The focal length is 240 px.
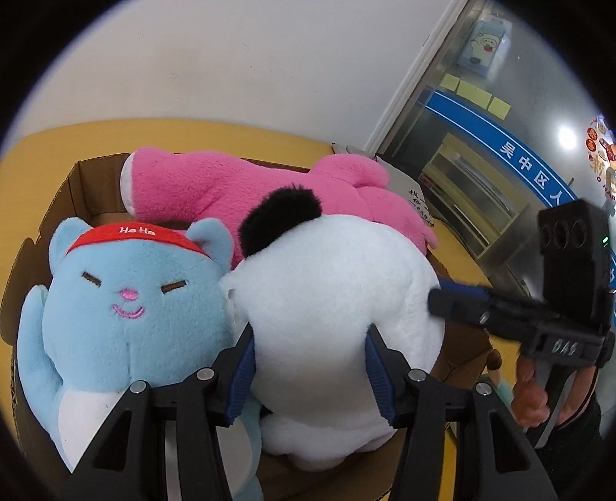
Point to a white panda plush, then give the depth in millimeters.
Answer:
(327, 308), 102 millimeters

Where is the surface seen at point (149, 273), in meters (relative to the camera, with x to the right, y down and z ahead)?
(-0.068, 0.003, 0.084)

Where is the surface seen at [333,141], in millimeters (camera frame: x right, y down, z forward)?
(89, -463, 793)

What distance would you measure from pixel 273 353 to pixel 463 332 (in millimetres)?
293

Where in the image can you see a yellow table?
[58, 147]

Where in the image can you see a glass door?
(481, 154)

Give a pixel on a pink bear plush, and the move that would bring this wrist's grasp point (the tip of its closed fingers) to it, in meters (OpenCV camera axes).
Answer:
[216, 193], offset (-0.080, -0.098, 0.058)

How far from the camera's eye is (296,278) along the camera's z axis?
0.354 feet

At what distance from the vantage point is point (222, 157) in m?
0.20

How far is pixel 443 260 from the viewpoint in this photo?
527 mm

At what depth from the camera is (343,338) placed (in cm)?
10.2

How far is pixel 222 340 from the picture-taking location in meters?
0.10

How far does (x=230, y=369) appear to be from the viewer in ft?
0.26

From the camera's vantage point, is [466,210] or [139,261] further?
[466,210]

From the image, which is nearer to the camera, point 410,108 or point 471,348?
point 471,348

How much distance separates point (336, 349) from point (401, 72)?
3.211 feet

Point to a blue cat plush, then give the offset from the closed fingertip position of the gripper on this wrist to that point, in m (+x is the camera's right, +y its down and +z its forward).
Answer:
(130, 308), offset (-0.069, -0.018, -0.059)

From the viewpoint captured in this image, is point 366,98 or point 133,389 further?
point 366,98

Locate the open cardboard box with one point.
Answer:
[77, 184]

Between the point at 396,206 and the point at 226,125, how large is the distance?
0.55 m

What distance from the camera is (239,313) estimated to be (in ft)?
0.36

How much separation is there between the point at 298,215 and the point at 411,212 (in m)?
0.21

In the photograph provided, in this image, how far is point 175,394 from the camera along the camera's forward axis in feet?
0.21
